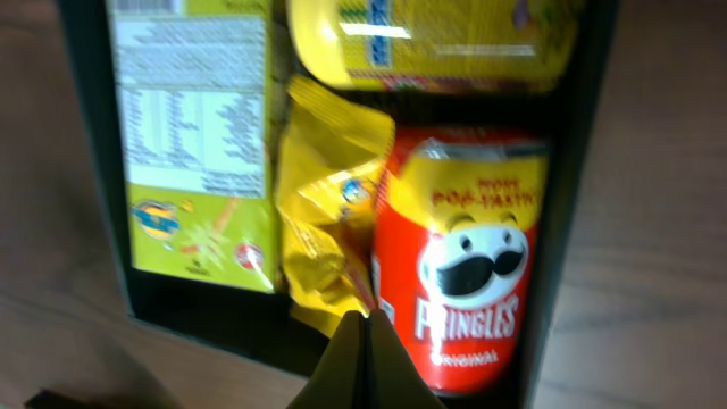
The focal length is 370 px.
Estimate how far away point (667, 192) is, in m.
0.156
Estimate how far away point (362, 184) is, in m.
0.149
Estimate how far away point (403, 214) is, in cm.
13.9
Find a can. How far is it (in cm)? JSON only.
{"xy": [462, 182], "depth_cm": 12.9}
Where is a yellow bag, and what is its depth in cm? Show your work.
Location: (339, 134)
Edges: (276, 201), (372, 212)
Size in pixels = √((372 - 276)² + (212 - 201)²) = 97 px
Physical size ≈ 4.2 cm
Distance = focal length · physical size / size in pixels = 370 · 4.2 / 97 = 16.0 cm
